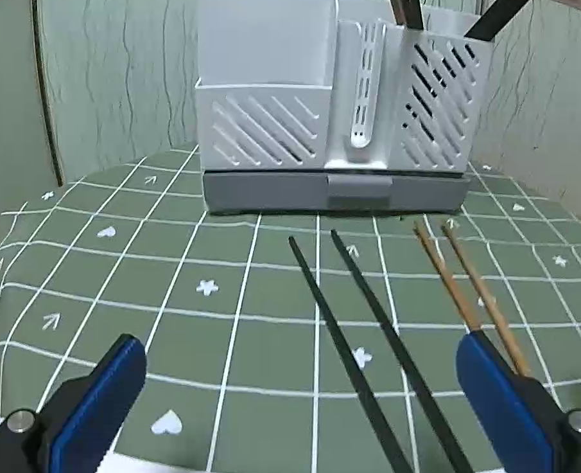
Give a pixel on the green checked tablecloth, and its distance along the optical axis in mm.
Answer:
(145, 295), 247 mm

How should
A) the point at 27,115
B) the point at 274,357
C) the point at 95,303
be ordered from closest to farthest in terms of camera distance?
the point at 274,357, the point at 95,303, the point at 27,115

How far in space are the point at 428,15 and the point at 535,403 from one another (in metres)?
0.362

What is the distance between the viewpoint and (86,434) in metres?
0.073

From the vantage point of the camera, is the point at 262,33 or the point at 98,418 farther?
the point at 262,33

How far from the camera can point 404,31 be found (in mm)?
260

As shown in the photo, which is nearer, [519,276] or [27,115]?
[519,276]

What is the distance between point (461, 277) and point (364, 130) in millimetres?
139

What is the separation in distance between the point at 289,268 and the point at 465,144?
0.192m

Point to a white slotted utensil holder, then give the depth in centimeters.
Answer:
(331,108), 29.9 centimeters

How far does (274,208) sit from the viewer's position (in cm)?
32.8

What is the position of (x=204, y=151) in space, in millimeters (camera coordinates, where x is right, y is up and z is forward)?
(-69, 68, 306)

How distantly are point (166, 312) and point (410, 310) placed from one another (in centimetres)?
15.5

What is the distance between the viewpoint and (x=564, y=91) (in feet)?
2.028

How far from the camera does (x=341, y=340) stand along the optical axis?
222 mm

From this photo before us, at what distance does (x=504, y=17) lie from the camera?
247 millimetres

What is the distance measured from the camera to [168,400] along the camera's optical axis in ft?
0.612

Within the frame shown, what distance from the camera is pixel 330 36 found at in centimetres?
26.5

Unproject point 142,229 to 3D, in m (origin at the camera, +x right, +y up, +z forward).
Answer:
(-0.121, 0.005, 0.308)
